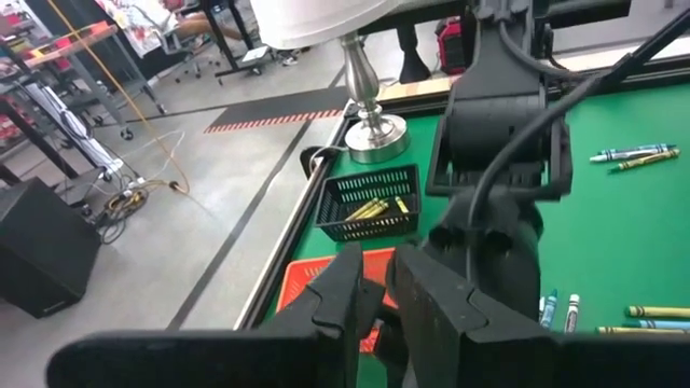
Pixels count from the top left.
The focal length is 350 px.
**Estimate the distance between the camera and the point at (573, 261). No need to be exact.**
Close to 40 centimeters.

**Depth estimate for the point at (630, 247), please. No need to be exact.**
40 centimeters from the camera.

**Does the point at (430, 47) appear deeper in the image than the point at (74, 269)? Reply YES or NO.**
YES

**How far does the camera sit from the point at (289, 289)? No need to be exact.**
It's 43 centimeters away.

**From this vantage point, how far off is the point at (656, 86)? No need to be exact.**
Somewhere near 59 centimeters.

